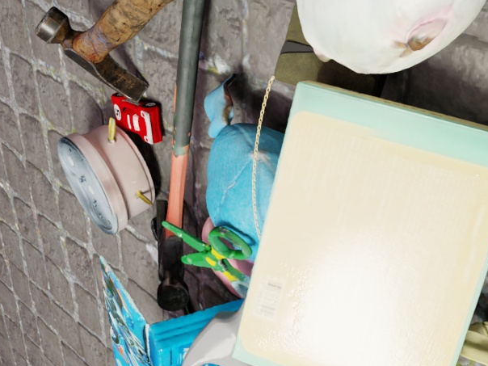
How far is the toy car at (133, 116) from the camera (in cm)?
77.7
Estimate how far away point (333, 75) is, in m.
0.494
